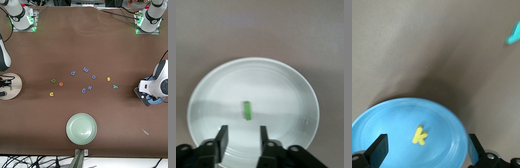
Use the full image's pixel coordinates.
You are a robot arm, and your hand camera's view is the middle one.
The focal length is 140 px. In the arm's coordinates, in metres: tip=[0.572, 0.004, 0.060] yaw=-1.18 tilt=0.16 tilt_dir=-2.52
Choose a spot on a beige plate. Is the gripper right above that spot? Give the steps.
Beige plate: pixel (280, 88)
Where the gripper would land: (245, 111)
Gap right in the image: about 0.057 m
Gap up in the image: about 0.039 m
Image right, in the arm's axes = (cos(yaw), sin(yaw)) = (cos(-1.18), sin(-1.18)) = (0.381, -0.925)
Image up, in the arm's axes = (-sin(yaw), cos(yaw)) = (0.925, 0.381)
Move = gap right * image right + gap up * image up = 0.057 * (0.381, -0.925) + 0.039 * (0.925, 0.381) = (0.058, -0.038) m
Goal = tip + move = (0.572, 0.004) + (0.058, -0.038) = (0.630, -0.034) m
Distance to move = sqrt(0.058^2 + (-0.038)^2) = 0.069 m
Lined up (within 0.02 m)? 0.069 >= 0.02, so no
